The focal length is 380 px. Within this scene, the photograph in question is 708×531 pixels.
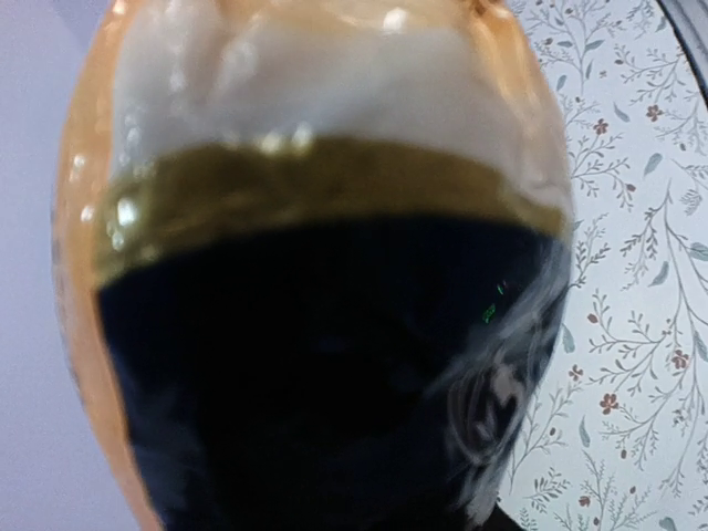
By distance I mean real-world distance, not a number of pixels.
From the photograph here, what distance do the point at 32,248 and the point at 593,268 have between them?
779 mm

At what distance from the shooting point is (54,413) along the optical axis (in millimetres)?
453

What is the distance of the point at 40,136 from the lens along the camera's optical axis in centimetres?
48.9

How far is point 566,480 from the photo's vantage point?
27.9cm

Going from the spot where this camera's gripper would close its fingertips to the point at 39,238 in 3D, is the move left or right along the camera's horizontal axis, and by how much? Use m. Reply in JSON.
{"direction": "left", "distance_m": 0.520}

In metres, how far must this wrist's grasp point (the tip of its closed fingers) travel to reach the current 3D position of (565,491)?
0.325

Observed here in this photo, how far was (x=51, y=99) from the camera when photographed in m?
0.502

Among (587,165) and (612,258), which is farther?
(587,165)

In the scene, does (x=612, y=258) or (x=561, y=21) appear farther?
(x=561, y=21)

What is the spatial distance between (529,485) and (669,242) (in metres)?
0.271

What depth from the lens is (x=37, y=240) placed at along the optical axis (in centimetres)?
47.8

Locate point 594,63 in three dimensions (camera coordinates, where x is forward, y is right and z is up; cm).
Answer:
(33.1, 28.1, 22.7)

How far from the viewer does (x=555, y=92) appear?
372 mm

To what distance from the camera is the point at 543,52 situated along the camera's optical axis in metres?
0.389

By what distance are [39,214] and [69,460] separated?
419mm

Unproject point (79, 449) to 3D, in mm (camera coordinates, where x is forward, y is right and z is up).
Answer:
(463, -454, -316)

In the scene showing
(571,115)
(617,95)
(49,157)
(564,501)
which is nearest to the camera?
(564,501)

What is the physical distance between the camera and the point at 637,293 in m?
0.272

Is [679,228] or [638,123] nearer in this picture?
[679,228]

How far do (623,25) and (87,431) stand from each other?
3.140 feet

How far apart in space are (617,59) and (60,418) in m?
0.930

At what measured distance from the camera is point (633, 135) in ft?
0.957

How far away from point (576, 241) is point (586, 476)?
0.231 meters

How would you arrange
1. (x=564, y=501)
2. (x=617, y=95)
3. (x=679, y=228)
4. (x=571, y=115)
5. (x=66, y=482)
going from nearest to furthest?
(x=679, y=228) → (x=564, y=501) → (x=617, y=95) → (x=571, y=115) → (x=66, y=482)

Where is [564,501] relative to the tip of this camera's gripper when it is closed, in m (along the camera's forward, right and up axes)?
(0.179, 0.207, -0.181)

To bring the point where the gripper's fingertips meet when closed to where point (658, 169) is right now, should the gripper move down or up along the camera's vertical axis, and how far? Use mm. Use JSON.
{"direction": "up", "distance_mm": 138}

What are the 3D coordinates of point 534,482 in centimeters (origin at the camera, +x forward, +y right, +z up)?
(30.4, 18.6, -22.4)
